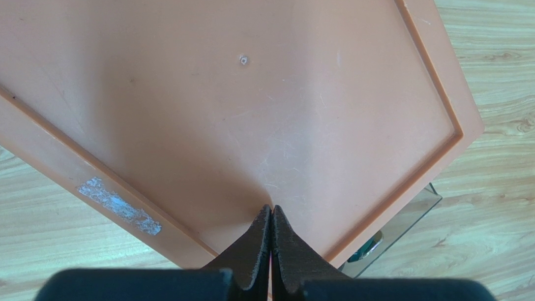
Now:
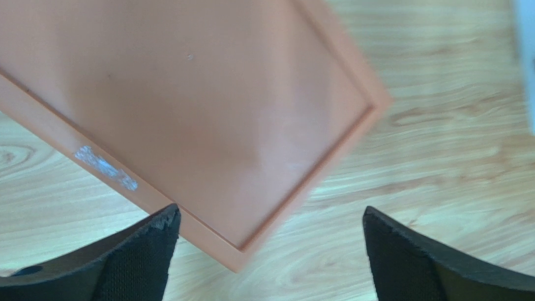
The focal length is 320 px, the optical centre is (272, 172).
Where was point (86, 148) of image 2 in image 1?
[95, 181]
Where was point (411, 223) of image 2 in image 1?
[440, 243]
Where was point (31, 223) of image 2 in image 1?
[21, 228]
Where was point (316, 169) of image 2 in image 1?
[383, 209]
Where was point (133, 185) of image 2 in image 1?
[156, 228]
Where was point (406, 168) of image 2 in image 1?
[444, 185]
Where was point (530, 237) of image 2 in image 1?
out of view
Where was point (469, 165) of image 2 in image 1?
[510, 185]
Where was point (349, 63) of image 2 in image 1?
[445, 79]
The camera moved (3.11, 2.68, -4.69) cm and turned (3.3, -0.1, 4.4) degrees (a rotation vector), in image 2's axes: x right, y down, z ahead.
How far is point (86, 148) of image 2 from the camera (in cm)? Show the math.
Same point in image 1: (95, 181)
Lens distortion: small
Without the rotation = (95, 181) rotated by (-3.3, 0.1, -4.4) degrees = (97, 213)
Parallax in y = 213 − 148 = 65 px
Pixels from centre = 213 − 172 = 41 px
Depth = (focal length × move down − pixels from centre × move ahead) / parallax = (320 × 2.68 − 41 × (-4.69)) / 65 = (857.6 − (-192.29)) / 65 = 1049.89 / 65 = 16.2 cm
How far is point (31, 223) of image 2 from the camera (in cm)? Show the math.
Same point in image 1: (21, 228)
Lens distortion: small
Without the rotation = (21, 228) rotated by (-3.3, 0.1, -4.4) degrees = (24, 267)
Parallax in y = 267 − 223 = 44 px
Pixels from centre = 267 − 172 = 95 px
Depth = (focal length × move down − pixels from centre × move ahead) / parallax = (320 × 2.68 − 95 × (-4.69)) / 44 = (857.6 − (-445.55)) / 44 = 1303.15 / 44 = 29.6 cm
